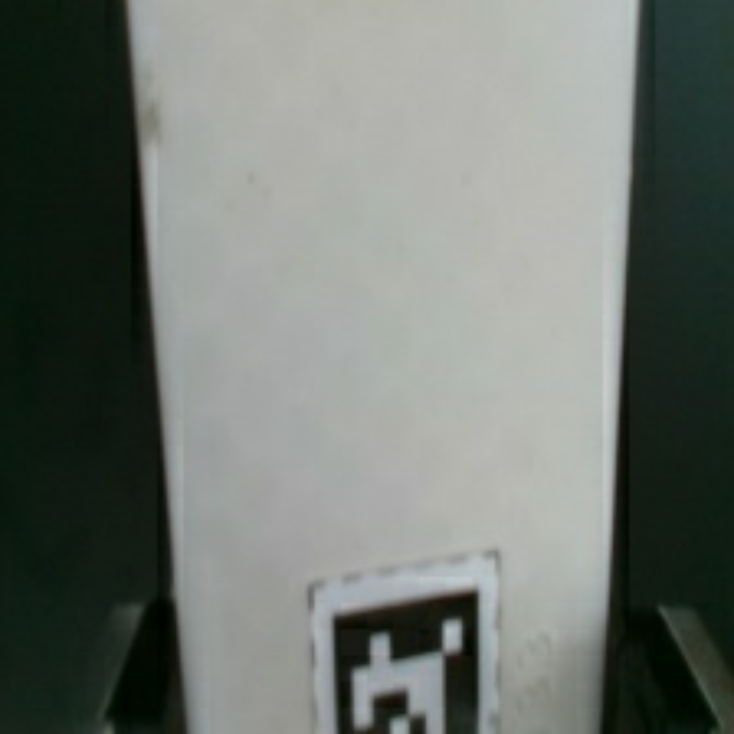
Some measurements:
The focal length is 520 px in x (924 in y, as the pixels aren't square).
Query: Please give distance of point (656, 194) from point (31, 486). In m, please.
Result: approximately 0.293 meters
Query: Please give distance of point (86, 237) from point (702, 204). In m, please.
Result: approximately 0.284 meters
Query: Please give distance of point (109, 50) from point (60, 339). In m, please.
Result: approximately 0.069 meters
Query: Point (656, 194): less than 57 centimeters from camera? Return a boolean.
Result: true
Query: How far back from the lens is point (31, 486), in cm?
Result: approximately 21.8 centimeters
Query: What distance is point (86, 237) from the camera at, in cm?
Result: approximately 21.0 centimeters
